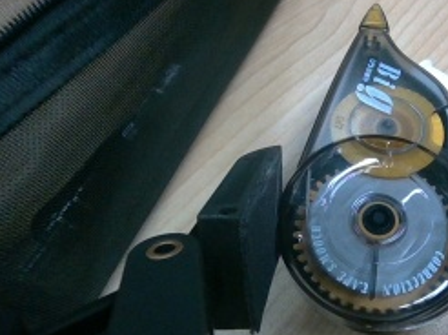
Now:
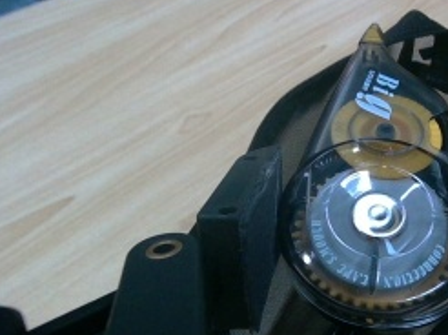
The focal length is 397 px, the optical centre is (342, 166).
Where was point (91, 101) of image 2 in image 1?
out of view
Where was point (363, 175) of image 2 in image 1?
moved
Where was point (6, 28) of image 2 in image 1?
out of view
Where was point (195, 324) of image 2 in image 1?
on the gripper
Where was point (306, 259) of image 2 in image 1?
moved
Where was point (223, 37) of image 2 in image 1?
out of view
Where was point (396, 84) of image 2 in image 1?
moved
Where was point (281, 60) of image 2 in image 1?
out of view
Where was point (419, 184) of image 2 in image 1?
moved
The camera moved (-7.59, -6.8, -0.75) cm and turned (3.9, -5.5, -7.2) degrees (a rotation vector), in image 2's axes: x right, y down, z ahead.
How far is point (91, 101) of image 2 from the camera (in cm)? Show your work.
Match in image 1: out of view, so can't triangulate
Depth by eye ≈ 24.5 cm
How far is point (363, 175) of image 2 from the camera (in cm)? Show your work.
Match in image 1: it moved, so can't triangulate
Depth by eye ≈ 9.8 cm
